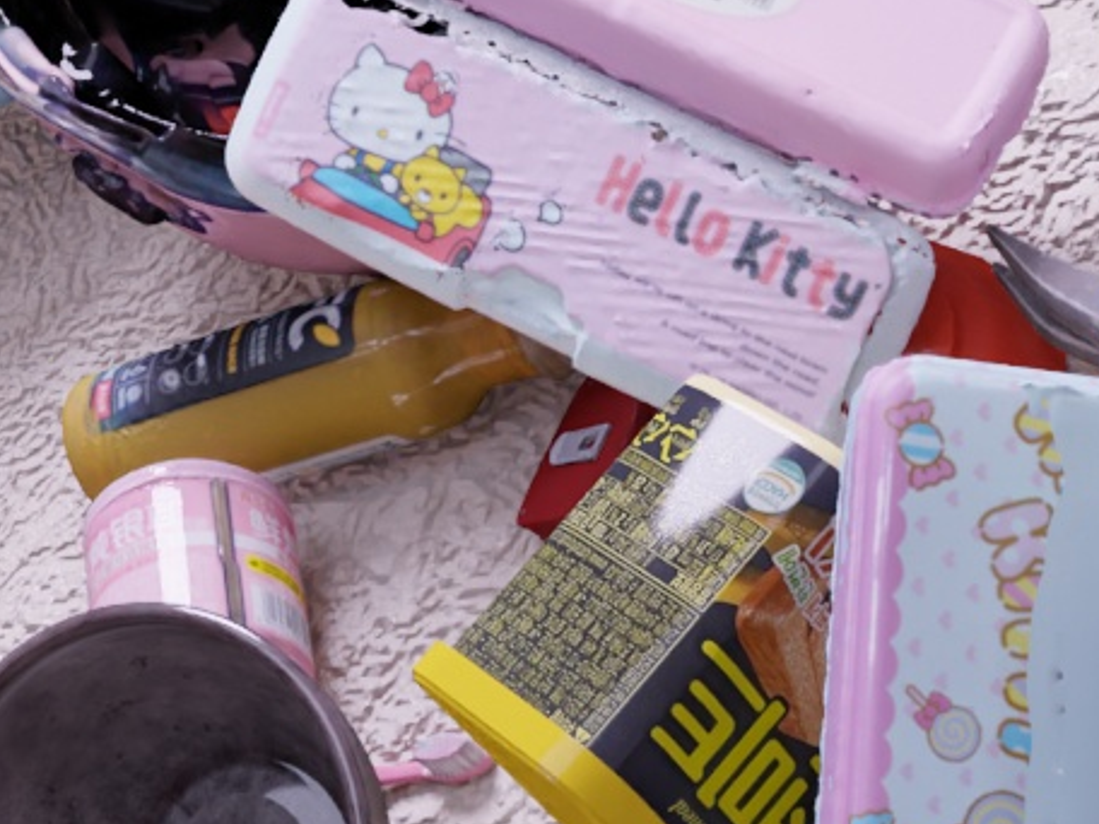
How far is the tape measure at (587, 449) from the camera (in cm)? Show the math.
Edges: (629, 396), (518, 526)
Actual size ≈ 5.2 cm
Size in the image = √((629 - 518)² + (526 - 396)²) = 171 px
Focal length ≈ 2210 px
Depth = focal length × actual size / size in the image = 2210 × 5.2 / 171 = 67.2 cm
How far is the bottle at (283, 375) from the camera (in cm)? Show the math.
Edges: (82, 491), (533, 342)
Actual size ≈ 15.5 cm
Size in the image = √((533 - 82)² + (491 - 342)²) = 475 px
Depth = focal length × actual size / size in the image = 2210 × 15.5 / 475 = 72.1 cm
